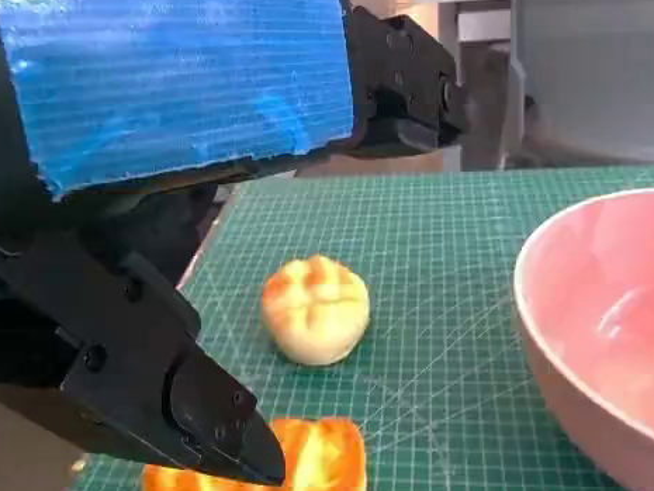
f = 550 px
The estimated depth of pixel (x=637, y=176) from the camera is 0.504 meters.
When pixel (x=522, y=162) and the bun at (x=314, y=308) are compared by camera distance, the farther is pixel (x=522, y=162).
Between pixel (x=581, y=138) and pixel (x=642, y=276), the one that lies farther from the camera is pixel (x=581, y=138).
